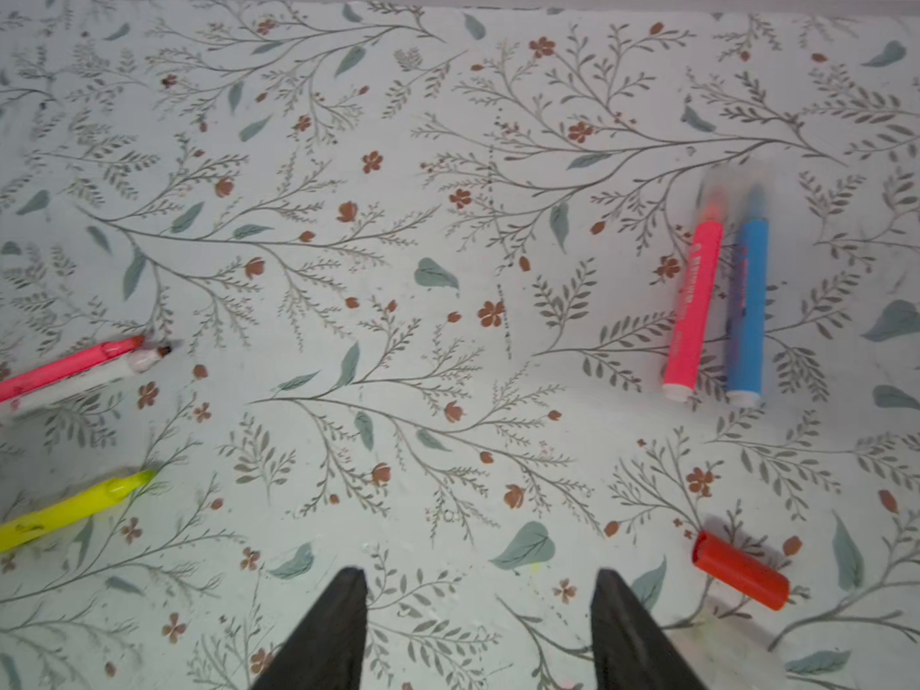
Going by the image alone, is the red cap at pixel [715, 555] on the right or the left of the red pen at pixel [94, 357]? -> Right
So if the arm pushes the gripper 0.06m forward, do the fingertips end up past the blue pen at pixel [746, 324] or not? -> No
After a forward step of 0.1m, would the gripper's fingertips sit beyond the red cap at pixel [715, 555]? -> Yes
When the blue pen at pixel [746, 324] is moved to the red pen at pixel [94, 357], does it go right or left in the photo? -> Left
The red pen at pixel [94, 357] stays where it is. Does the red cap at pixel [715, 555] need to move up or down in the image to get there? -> Up
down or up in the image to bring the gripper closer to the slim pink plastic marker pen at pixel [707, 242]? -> Up
